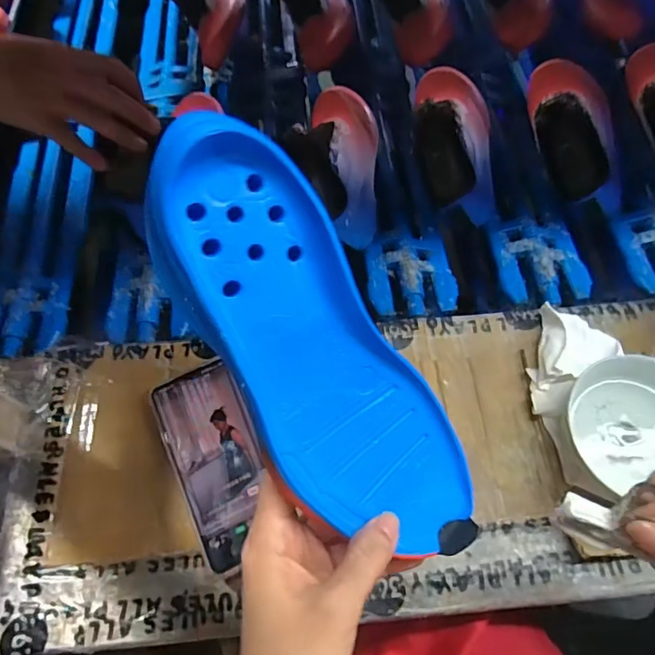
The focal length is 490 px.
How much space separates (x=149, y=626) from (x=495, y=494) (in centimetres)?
27.7

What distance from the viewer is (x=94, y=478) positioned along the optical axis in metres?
0.400

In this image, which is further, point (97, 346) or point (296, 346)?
point (97, 346)

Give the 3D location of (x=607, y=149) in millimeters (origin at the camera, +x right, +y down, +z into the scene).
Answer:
(315, -201, 556)

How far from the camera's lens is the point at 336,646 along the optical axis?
0.712 ft

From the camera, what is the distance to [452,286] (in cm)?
52.3

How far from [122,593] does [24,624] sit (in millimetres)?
72

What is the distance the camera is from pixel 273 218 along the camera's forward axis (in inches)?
9.22

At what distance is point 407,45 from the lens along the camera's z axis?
2.196ft

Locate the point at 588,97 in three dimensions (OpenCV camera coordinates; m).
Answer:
(0.308, -0.271, 0.582)

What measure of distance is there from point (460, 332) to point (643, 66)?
47.8cm

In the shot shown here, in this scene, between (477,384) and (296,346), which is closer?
(296,346)

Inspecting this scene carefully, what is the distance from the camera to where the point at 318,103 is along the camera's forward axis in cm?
61.5

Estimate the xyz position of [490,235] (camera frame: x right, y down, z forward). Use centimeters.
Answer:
(18.5, -10.3, 55.7)

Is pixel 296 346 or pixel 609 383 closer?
pixel 296 346

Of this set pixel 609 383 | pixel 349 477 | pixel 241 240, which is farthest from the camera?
pixel 609 383

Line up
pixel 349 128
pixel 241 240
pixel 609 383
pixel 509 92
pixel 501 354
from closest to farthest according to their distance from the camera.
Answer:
pixel 241 240 < pixel 609 383 < pixel 501 354 < pixel 349 128 < pixel 509 92

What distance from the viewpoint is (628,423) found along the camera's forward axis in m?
0.381

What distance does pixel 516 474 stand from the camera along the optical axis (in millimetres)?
395

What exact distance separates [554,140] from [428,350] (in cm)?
29.1

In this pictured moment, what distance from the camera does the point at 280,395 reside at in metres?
0.236

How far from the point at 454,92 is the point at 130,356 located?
0.475m

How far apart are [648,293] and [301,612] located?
48.2cm
